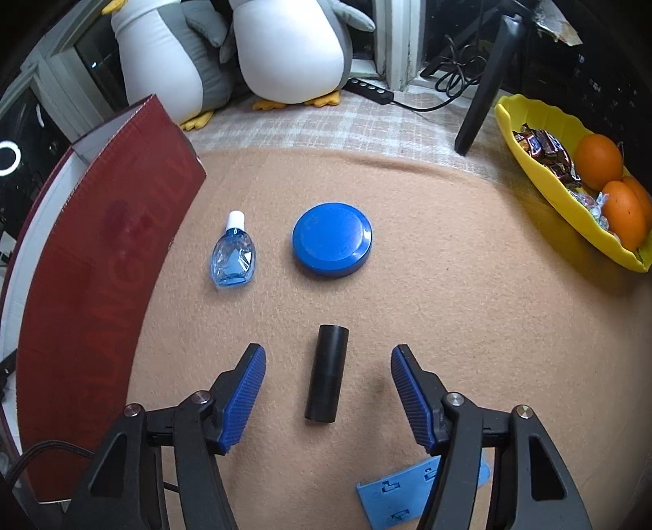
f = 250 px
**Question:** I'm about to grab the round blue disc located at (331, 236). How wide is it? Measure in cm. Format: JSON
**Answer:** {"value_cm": 5}

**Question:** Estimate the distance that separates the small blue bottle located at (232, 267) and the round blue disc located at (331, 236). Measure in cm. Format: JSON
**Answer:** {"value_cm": 7}

